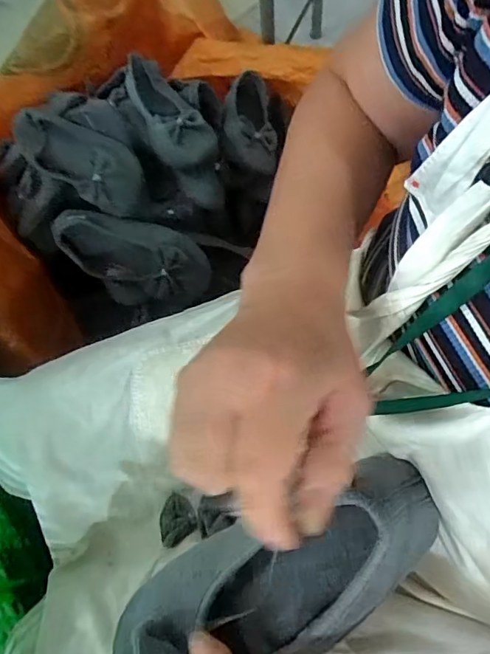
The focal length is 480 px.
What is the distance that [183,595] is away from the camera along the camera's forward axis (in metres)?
0.32

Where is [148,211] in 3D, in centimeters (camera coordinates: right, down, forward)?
(-15.6, -18.8, 77.4)

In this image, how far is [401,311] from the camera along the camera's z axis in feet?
0.81

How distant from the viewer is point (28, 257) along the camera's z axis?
2.403 ft

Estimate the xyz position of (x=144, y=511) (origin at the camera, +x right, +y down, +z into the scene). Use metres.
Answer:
(-0.098, 0.180, 0.465)

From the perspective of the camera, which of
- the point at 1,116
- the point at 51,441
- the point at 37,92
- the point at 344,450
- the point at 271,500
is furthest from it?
the point at 37,92

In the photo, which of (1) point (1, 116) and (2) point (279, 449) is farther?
(1) point (1, 116)

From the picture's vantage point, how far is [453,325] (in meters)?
0.23

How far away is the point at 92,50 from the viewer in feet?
3.58

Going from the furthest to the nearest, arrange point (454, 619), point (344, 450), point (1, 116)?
point (1, 116), point (454, 619), point (344, 450)

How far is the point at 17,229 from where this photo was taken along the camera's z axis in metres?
0.77

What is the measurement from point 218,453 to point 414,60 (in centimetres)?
22.6

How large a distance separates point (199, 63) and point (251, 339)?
0.97 metres

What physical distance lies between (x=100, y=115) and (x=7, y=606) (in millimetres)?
661

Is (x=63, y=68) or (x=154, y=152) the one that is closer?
(x=154, y=152)

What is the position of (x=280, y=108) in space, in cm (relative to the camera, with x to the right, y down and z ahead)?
(7.1, -44.5, 96.8)

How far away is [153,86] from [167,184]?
0.629ft

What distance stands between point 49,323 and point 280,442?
63.7 cm

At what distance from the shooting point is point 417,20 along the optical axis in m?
0.25

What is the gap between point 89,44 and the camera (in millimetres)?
1078

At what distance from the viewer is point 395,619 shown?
0.34 m

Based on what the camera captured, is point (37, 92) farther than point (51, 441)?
Yes

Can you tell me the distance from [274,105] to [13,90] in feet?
1.84
